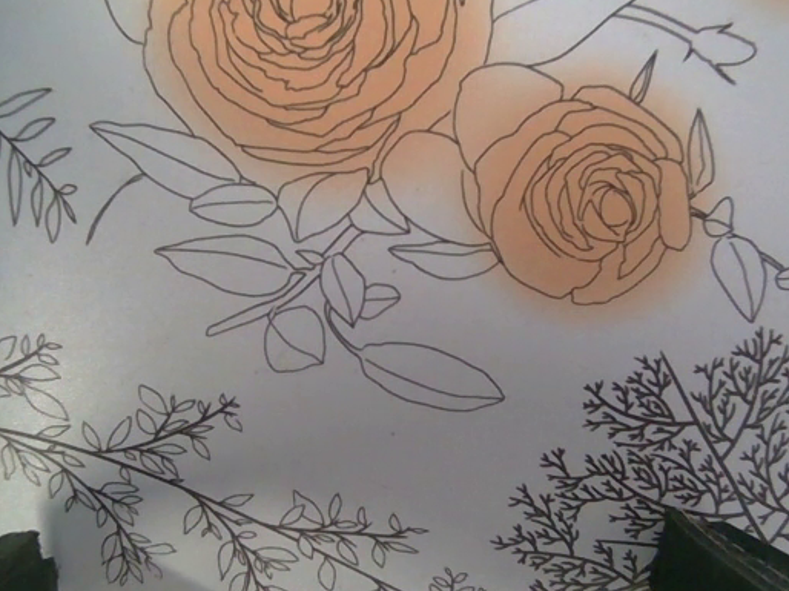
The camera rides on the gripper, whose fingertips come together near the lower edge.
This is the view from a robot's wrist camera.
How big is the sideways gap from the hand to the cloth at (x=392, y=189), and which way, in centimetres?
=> Right 0.2 cm.
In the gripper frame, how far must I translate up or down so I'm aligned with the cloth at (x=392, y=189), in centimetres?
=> Up 5.2 cm.
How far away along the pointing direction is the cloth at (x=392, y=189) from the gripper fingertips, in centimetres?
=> 1.2 cm.
